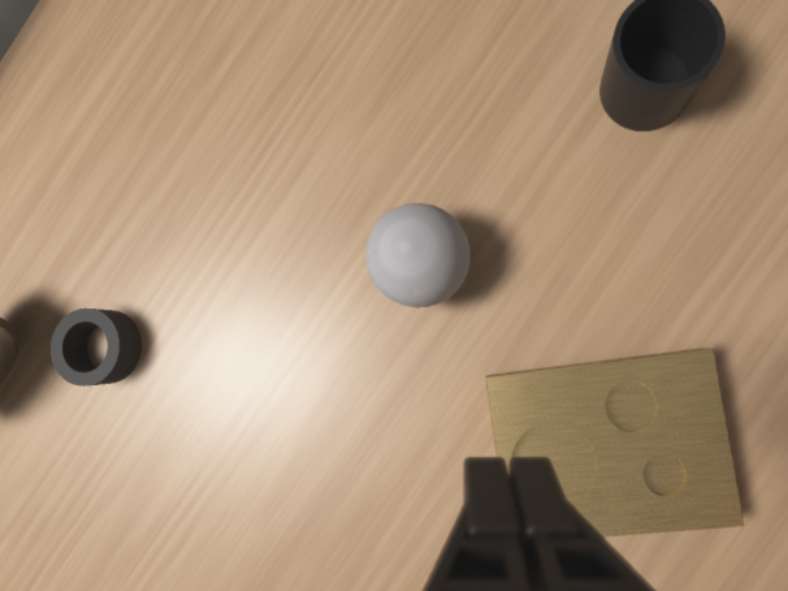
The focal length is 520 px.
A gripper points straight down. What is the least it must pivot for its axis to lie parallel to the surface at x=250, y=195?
Around 90°

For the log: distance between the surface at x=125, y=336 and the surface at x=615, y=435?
Around 0.300 metres

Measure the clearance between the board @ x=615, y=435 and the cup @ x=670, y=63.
Around 0.126 metres

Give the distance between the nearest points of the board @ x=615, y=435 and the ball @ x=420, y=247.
Around 0.048 metres

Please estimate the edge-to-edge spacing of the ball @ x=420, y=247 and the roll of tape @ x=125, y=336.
Around 0.168 metres

